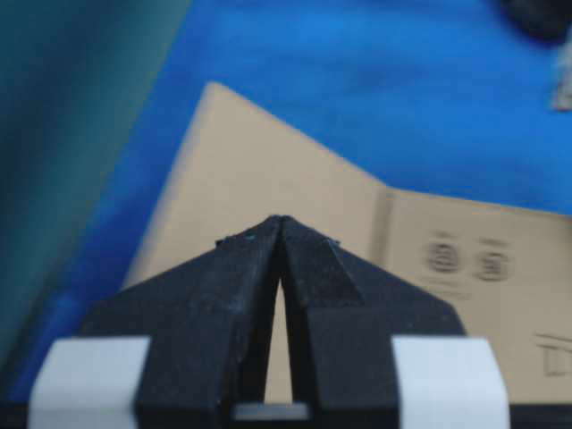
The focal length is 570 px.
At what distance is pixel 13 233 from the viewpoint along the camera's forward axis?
1.300ft

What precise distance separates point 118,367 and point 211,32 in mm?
499

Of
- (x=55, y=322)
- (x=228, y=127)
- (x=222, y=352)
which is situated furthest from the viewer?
(x=55, y=322)

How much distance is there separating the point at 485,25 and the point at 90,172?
37.0 cm

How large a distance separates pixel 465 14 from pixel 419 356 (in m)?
0.52

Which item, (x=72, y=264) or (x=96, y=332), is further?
(x=72, y=264)

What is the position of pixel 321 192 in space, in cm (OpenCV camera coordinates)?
(2.3, -0.9, 28.4)

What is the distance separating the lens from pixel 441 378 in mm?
67

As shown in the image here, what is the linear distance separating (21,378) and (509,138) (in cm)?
40.1

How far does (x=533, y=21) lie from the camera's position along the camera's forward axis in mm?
507

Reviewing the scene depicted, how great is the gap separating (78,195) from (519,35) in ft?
1.32

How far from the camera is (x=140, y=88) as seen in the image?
1.606ft

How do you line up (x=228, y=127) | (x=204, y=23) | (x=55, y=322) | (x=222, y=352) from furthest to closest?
(x=204, y=23) > (x=55, y=322) > (x=228, y=127) > (x=222, y=352)

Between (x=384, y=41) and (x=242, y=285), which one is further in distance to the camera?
(x=384, y=41)

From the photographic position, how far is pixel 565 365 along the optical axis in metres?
0.24

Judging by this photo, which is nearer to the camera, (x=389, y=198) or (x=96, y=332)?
(x=96, y=332)

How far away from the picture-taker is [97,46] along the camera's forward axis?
460mm

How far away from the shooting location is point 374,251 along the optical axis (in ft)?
0.91

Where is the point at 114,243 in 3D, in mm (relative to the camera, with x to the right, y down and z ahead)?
(-118, 24, 419)

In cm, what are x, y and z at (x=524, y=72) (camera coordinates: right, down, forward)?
(21.3, -11.9, 48.5)

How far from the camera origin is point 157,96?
491 mm

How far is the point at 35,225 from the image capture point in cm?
40.6

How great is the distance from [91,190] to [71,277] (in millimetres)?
72
